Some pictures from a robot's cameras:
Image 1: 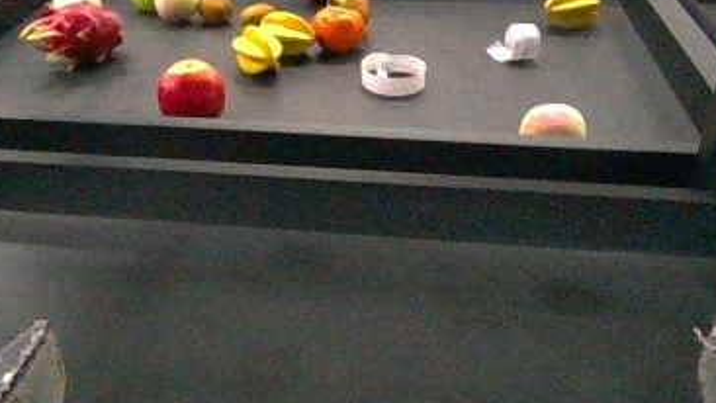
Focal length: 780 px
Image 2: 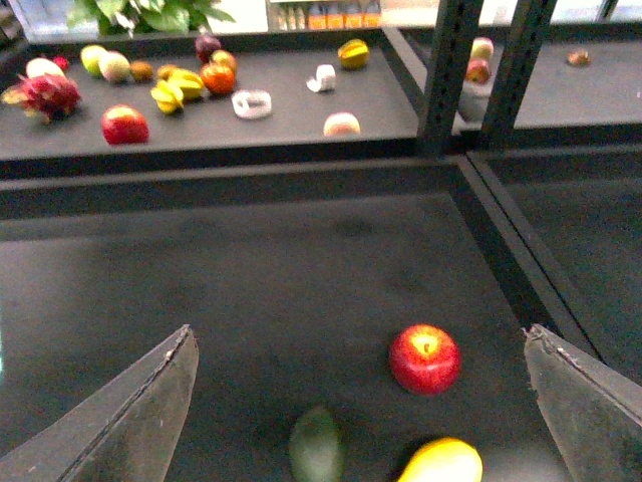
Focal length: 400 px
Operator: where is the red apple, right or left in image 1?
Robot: left
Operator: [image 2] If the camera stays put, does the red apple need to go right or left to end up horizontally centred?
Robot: left
